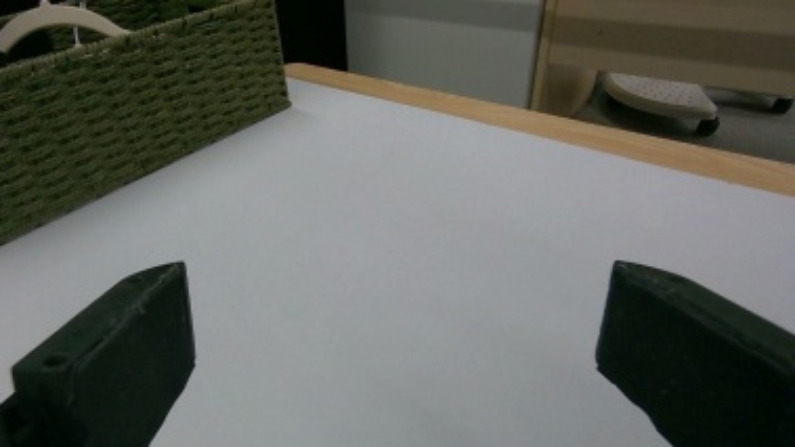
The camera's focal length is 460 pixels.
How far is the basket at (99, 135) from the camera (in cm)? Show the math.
Real span ~ 11.6 cm
Edge pixels: (69, 52), (108, 191)
Apparent span = sqrt((108 - 69)**2 + (191 - 52)**2) = 144 px
Depth = focal length * real span / apparent span = 460 * 11.6 / 144 = 37.1 cm
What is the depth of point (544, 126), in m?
0.482
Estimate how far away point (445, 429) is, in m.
0.213
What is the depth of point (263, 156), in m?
0.446
